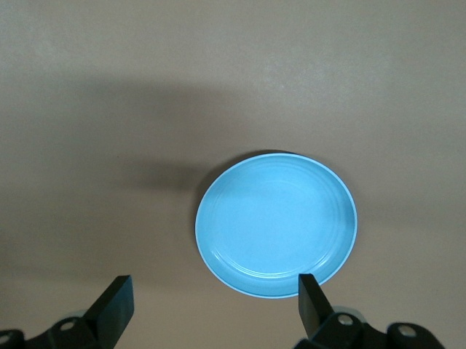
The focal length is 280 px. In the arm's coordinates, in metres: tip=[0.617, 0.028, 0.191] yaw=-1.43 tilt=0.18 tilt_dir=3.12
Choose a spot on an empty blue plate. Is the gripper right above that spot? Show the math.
Empty blue plate: pixel (276, 222)
Spot straight below the gripper: (228, 182)
Offset right in the image ≈ 0.060 m
Offset up in the image ≈ -0.056 m
Image right, in the arm's axes = (cos(yaw), sin(yaw)) = (cos(-1.43), sin(-1.43)) = (0.140, -0.990)
Image up, in the arm's axes = (-sin(yaw), cos(yaw)) = (0.990, 0.140)
Move = offset right · image right + offset up · image up = 0.060 · (0.140, -0.990) + (-0.056) · (0.990, 0.140) = (-0.047, -0.067) m
Goal = tip + move = (0.617, 0.028) + (-0.047, -0.067) = (0.570, -0.039) m
Distance to move = √((-0.047)² + (-0.067)²) = 0.082 m
Lined up (within 0.02 m)? 0.082 ≥ 0.02, so no
